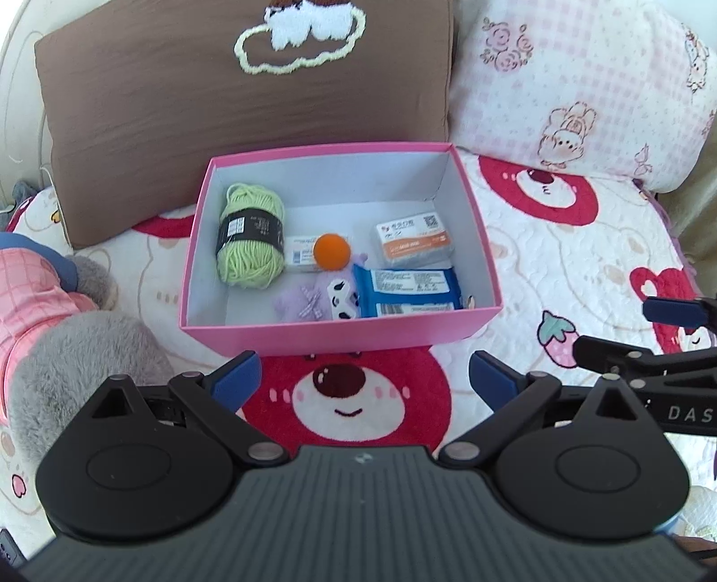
Prompt: Compared with the blue wipes pack, is the brown pillow seen at [223, 98] on the right or the left in the picture?
Options: right | left
Response: left

Prompt: Is the pink box seen at [340, 334] down or up from the orange-and-white packet as it appears in the image?
Options: up | down
Response: down

Prompt: in this photo, which way does the pink box seen at [340, 334] have to slide to end up at the brown pillow seen at [223, 98]: right or left?
Options: right | left
Response: left

Prompt: Measured from the pink box seen at [340, 334], is the brown pillow seen at [223, 98] up or down in the camera frame?
Options: up | down
Response: up

Prompt: In the picture, would the purple plush toy be moved right or left to get to the pink checked pillow seen at [582, 85]?
Options: right | left
Response: right

Prompt: Toward the pink checked pillow seen at [582, 85]: must the orange-and-white packet shift left or right in the frame?
Options: left | right
Response: right

